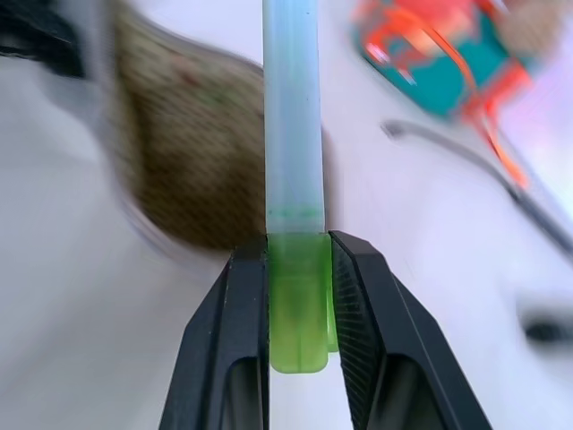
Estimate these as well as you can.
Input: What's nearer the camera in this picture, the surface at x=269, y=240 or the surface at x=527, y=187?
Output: the surface at x=269, y=240
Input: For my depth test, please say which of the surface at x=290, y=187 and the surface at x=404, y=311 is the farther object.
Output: the surface at x=290, y=187
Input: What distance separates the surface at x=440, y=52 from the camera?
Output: approx. 48.7 cm
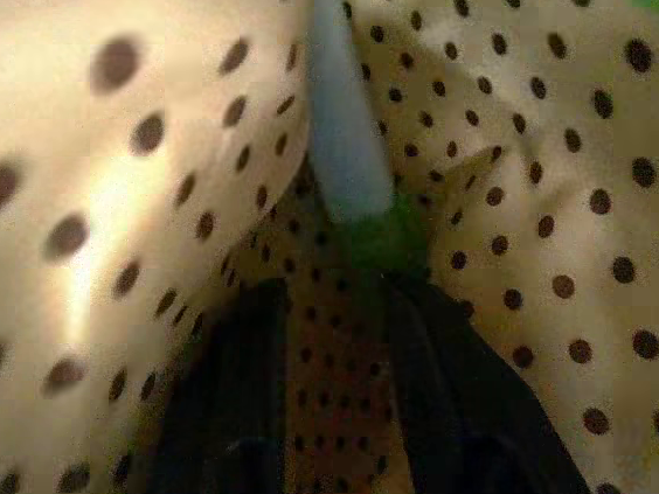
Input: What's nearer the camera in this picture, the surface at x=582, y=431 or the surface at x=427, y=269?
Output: the surface at x=582, y=431
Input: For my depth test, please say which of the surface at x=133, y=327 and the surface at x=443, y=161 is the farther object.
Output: the surface at x=443, y=161
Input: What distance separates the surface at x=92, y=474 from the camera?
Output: approx. 6.1 cm
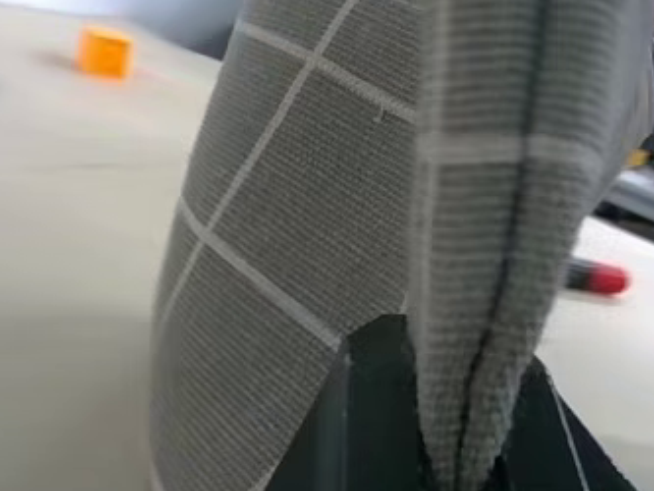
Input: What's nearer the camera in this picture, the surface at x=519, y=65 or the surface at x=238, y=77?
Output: the surface at x=519, y=65
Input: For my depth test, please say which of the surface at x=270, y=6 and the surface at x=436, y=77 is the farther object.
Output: the surface at x=270, y=6
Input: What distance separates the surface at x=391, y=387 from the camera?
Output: approx. 6.7 cm
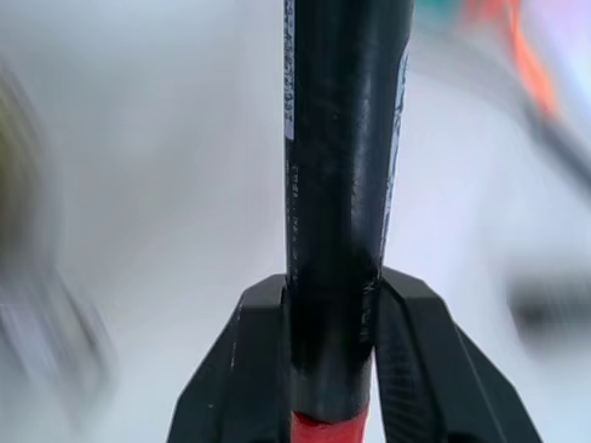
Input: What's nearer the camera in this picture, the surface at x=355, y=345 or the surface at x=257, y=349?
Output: the surface at x=257, y=349
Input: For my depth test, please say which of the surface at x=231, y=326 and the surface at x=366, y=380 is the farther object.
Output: the surface at x=366, y=380
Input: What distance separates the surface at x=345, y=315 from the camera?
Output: approx. 8.5 cm
